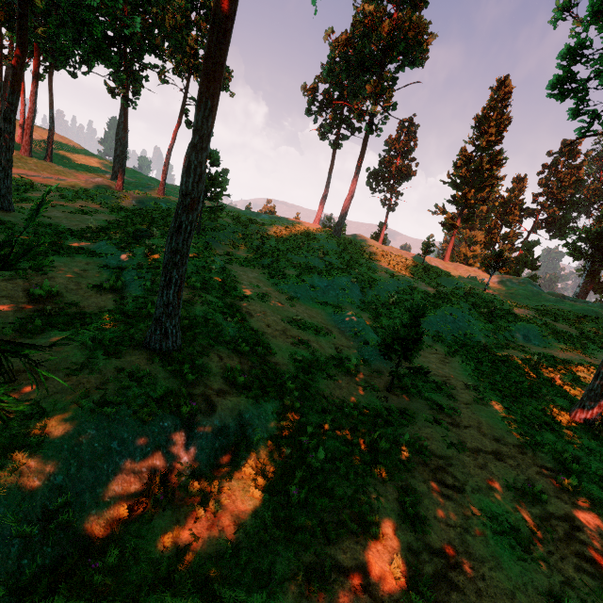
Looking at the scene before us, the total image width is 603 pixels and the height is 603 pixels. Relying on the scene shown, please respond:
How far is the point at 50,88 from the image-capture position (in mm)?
35281

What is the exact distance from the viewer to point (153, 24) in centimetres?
3127

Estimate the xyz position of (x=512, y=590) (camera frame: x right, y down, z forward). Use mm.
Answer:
(3961, 5433, 5672)

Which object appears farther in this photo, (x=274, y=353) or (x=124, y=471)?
(x=274, y=353)

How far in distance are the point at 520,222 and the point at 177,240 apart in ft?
226

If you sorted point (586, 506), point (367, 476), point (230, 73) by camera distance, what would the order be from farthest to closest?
point (230, 73)
point (586, 506)
point (367, 476)

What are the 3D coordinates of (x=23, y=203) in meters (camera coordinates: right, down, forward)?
(-18.94, -6.64, 20.52)

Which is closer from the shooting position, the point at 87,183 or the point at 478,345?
the point at 478,345

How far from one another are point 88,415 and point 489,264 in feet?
124

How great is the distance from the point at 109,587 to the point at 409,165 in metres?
54.3

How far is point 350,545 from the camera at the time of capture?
18.3 ft

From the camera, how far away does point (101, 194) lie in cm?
2814

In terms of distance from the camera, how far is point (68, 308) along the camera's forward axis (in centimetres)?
978

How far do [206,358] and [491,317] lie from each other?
21.3 meters

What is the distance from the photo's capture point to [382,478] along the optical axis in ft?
23.8

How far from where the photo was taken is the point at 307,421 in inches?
342

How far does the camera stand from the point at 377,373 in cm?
1288

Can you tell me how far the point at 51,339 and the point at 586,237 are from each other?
5644 cm

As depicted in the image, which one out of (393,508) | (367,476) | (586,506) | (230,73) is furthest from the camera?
(230,73)

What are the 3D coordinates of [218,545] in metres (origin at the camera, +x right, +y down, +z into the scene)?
(-1.39, 4.07, 5.04)

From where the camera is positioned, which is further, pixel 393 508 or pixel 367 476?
pixel 367 476

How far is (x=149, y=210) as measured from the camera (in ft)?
94.8

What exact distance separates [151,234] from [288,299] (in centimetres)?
909
